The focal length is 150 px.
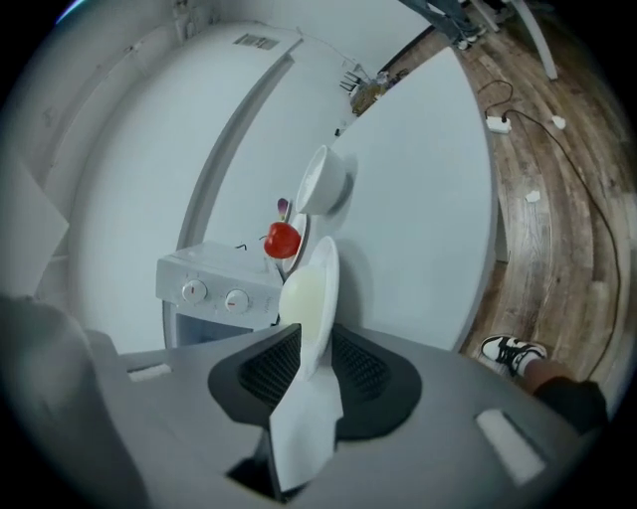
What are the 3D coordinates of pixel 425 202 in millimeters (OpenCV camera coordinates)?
(72, -32, 84)

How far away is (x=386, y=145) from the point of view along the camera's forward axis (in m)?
0.133

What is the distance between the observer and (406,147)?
0.349 ft

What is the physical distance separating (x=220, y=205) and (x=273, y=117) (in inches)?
42.50

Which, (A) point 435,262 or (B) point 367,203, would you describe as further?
(B) point 367,203

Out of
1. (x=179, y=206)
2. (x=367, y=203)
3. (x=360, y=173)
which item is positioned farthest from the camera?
(x=179, y=206)

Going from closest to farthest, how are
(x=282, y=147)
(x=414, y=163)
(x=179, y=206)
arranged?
(x=414, y=163)
(x=179, y=206)
(x=282, y=147)

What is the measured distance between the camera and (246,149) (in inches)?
47.15

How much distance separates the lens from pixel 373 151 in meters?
0.153

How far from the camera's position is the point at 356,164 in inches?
7.25

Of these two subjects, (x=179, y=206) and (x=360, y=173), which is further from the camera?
(x=179, y=206)

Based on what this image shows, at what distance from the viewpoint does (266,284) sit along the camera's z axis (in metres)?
0.259

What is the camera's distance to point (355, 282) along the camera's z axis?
0.129 meters

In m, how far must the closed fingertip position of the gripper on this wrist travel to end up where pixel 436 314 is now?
0.084

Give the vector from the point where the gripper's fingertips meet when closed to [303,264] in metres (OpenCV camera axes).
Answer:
(-0.019, -0.027, 0.174)

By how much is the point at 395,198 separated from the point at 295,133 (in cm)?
175.6

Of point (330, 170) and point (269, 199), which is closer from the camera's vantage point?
point (330, 170)

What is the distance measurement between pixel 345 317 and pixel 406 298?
6.2 centimetres

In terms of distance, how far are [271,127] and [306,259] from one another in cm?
167.8

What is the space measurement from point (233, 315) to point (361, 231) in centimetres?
28.8

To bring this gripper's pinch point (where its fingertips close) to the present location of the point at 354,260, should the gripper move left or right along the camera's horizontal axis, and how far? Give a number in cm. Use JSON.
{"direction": "right", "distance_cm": 4.3}

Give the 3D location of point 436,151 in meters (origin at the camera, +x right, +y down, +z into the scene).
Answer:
(0.085, -0.071, 0.078)

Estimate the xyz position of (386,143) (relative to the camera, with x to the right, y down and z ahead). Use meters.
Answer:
(0.076, -0.116, 0.133)

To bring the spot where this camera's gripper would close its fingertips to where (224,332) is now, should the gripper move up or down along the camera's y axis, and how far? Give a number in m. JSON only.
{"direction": "down", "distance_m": 0.284}

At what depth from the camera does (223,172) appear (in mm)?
1148

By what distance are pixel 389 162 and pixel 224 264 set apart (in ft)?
1.067

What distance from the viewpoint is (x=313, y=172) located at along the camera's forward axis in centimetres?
23.4
